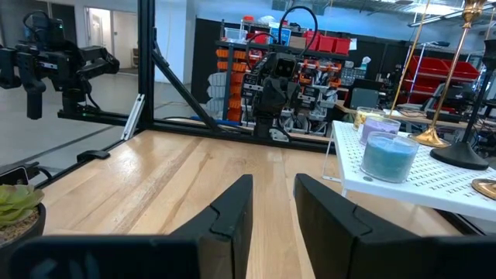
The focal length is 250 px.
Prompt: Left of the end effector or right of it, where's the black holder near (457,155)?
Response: right

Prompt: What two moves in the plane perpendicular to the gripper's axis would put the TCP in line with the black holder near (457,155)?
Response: 11.3 inches right, then 3.5 inches down

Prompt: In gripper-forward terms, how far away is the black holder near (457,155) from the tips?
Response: ~9.1 inches

